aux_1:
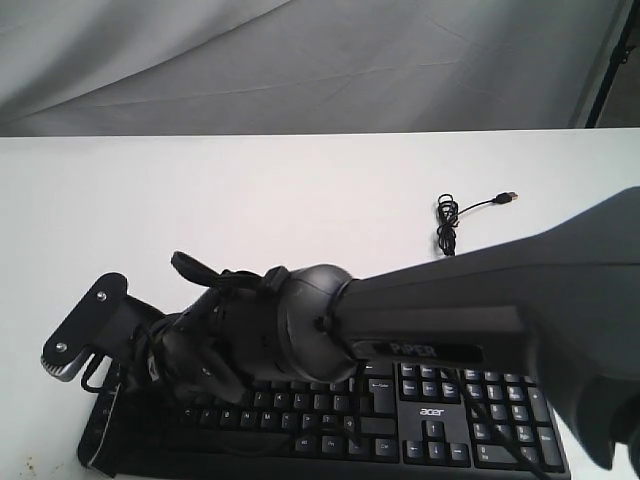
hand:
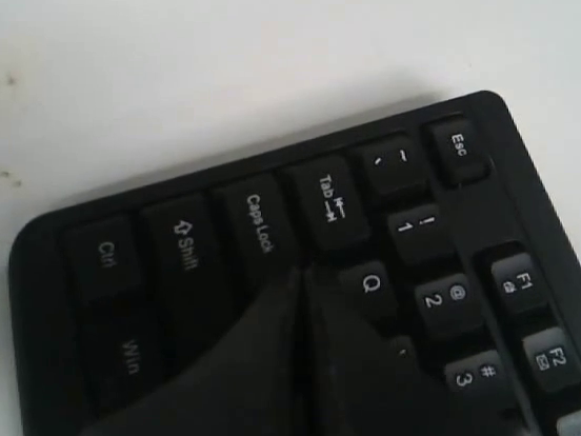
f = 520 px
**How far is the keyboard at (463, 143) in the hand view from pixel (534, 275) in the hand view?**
4 cm

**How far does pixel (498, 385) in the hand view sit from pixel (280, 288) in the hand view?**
6 cm

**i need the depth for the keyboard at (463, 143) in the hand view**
14 cm

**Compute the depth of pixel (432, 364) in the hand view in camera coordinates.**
13 cm

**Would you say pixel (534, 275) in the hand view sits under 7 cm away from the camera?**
Nope

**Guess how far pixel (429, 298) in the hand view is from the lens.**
13 cm

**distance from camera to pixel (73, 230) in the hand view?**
13 cm

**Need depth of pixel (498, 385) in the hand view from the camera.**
13 cm

